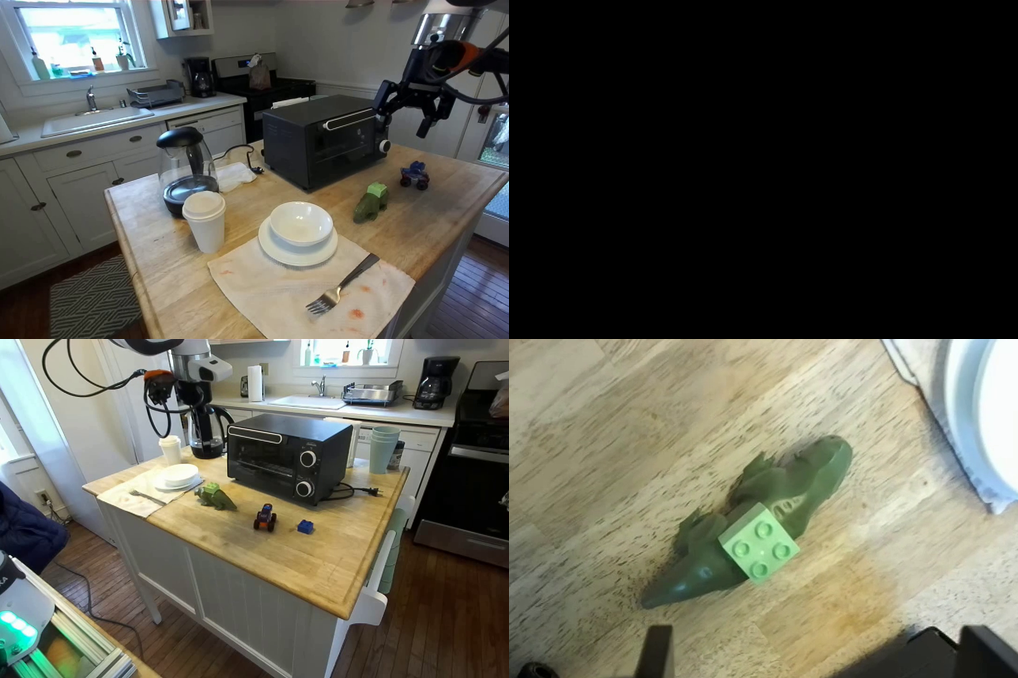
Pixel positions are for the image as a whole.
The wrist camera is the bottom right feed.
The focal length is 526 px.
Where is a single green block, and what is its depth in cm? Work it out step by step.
Position in the image: (760, 542)
Edge pixels: (737, 519), (779, 568)
Size in the image = sqrt((779 - 737)^2 + (568 - 519)^2) = 65 px
Actual size ≈ 3.5 cm
Depth = focal length * actual size / size in the image = 526 * 3.5 / 65 = 28.3 cm
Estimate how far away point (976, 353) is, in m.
0.306
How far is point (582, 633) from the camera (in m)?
0.367
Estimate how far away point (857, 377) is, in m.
0.334
